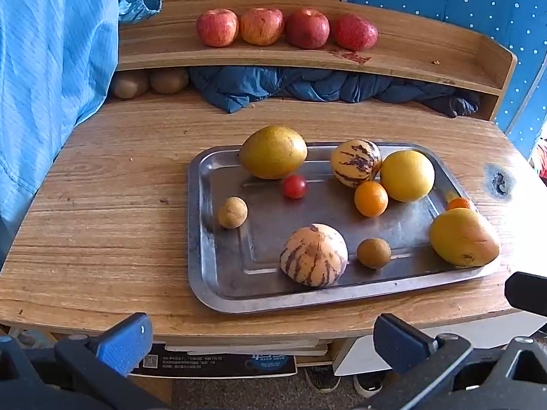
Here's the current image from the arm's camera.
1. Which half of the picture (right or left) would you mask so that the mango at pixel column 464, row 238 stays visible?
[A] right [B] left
B
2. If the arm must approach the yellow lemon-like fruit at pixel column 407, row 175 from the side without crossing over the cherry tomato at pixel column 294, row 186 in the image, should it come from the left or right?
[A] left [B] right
B
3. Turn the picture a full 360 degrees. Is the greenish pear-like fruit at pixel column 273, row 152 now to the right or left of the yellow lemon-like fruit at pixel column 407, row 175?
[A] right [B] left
B
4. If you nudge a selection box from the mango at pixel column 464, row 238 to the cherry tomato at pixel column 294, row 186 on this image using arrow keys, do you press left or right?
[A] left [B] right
A
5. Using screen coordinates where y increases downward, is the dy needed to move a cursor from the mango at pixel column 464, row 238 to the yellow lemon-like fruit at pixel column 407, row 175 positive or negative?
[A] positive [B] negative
B
